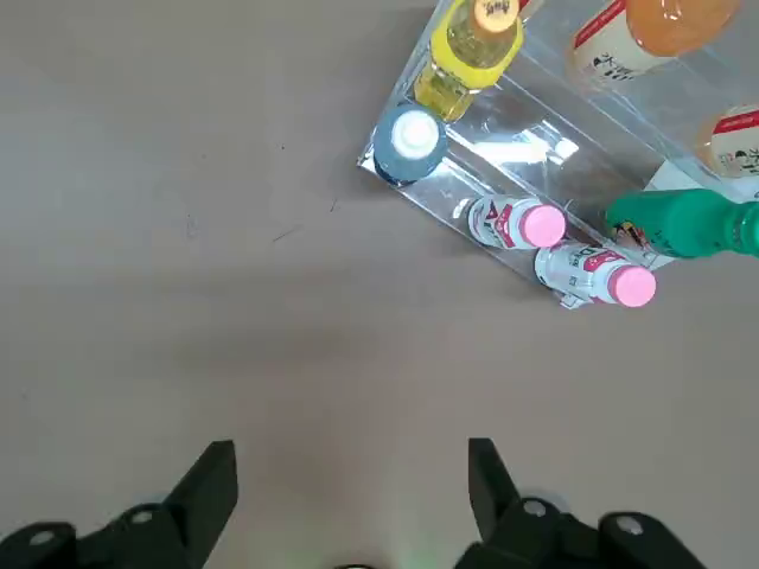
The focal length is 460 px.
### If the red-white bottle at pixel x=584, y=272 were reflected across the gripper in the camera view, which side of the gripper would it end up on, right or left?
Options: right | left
left

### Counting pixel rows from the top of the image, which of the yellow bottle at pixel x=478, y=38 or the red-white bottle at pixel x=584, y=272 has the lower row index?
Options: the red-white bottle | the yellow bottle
the yellow bottle

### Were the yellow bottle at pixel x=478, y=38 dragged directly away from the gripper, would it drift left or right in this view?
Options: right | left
right

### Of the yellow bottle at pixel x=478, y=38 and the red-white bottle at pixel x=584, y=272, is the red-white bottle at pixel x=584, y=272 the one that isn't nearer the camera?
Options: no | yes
yes

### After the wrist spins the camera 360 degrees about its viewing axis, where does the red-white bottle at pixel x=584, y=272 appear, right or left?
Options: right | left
right

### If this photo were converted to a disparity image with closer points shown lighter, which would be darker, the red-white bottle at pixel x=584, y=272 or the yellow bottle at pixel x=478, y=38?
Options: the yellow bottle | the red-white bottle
the red-white bottle

